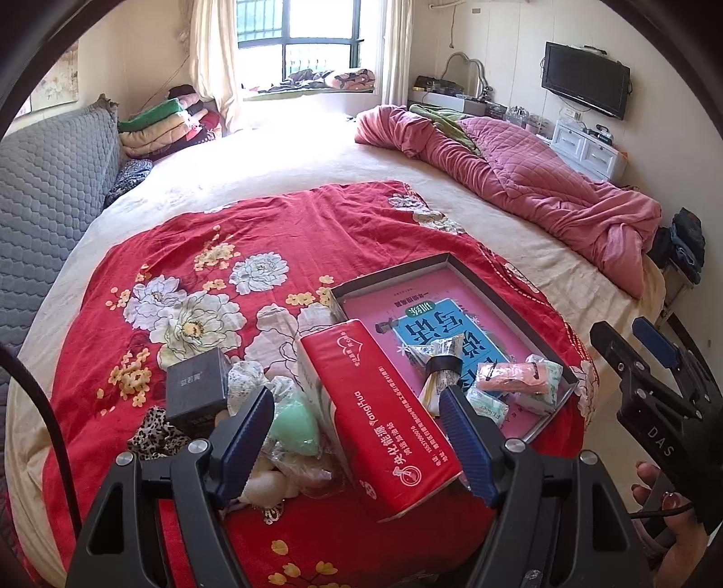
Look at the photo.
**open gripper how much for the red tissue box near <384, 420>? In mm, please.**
80 mm

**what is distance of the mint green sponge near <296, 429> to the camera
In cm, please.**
22.1 cm

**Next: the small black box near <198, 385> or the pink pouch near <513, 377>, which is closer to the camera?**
the small black box

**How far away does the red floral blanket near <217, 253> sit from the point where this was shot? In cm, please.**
48.6 cm

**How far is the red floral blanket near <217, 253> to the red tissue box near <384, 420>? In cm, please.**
45.9 cm

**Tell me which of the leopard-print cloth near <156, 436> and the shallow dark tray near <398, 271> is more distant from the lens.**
the shallow dark tray

